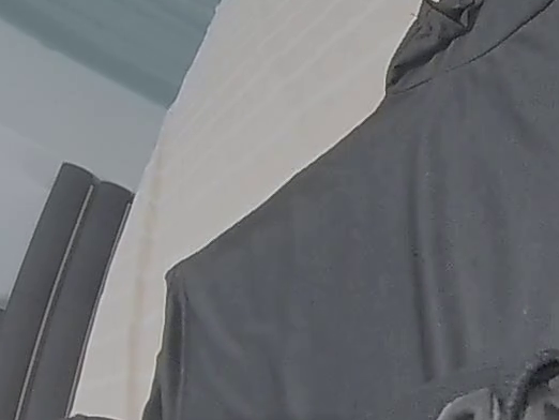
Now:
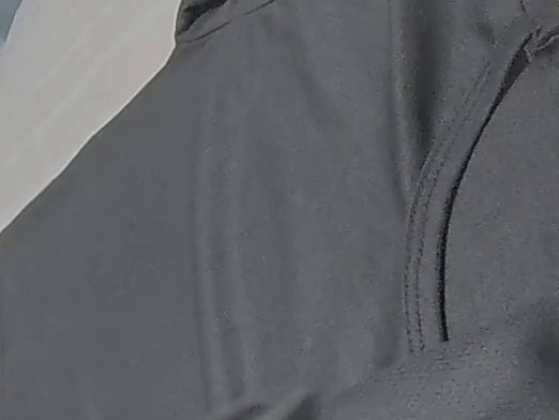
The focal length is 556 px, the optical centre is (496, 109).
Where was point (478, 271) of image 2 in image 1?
out of view
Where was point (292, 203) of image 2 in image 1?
[510, 206]
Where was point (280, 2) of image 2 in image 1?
[483, 59]
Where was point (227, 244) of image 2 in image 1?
[448, 243]
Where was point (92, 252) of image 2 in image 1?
[300, 266]
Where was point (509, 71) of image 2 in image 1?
out of view
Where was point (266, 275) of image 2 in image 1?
[486, 262]
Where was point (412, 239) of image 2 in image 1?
out of view
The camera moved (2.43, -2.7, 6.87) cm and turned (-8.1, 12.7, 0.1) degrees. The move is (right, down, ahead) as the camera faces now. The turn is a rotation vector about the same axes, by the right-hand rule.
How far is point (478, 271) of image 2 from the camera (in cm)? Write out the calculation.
Match in image 1: out of view, so can't triangulate
Estimated depth: about 15.8 cm
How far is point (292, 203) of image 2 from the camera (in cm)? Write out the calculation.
Match in image 1: (510, 206)
Lens distortion: too large to triangulate
Estimated depth: about 20.6 cm
